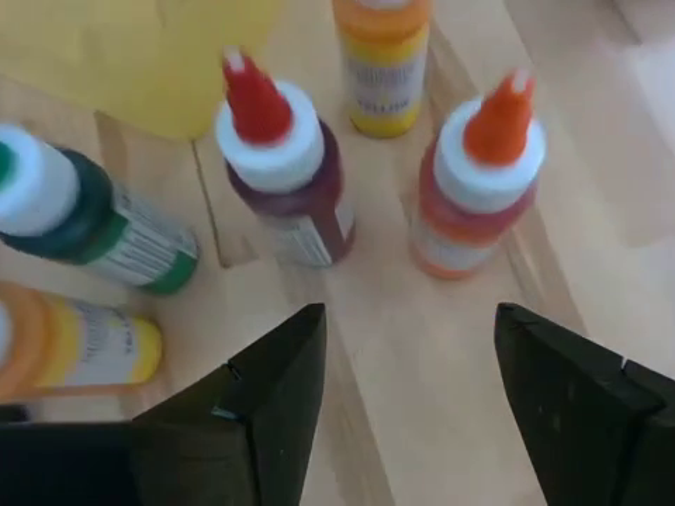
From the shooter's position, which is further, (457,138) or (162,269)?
(162,269)

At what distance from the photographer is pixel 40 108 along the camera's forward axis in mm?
247

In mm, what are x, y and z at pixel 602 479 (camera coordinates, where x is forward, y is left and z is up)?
(67, -41, -35)

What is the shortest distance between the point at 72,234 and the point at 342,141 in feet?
0.41

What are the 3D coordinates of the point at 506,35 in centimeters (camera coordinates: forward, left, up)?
(22.8, -8.8, 11.2)

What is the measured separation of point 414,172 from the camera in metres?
0.22

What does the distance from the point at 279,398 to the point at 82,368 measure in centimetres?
11.6

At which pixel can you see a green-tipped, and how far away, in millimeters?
(44, 204), 130 millimeters

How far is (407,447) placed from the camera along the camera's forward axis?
0.19m

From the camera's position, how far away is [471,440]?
0.18 metres

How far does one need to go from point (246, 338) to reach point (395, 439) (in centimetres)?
7.7

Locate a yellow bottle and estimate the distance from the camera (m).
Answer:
(28, 338), 0.135 m

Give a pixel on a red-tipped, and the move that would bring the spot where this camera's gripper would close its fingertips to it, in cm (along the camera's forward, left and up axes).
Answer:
[283,169], offset (1.2, 3.4, 4.0)

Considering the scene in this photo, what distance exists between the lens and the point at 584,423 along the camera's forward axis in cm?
7.1

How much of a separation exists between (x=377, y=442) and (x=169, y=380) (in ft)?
0.30

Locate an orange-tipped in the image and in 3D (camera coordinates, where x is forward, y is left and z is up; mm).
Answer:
(478, 184), at (111, -35, 17)

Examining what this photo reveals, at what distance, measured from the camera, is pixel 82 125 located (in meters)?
0.24

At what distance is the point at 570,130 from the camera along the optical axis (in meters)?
0.21

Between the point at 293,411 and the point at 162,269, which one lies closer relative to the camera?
the point at 293,411

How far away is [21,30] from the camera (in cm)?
26.0

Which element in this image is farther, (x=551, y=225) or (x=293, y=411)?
(x=551, y=225)
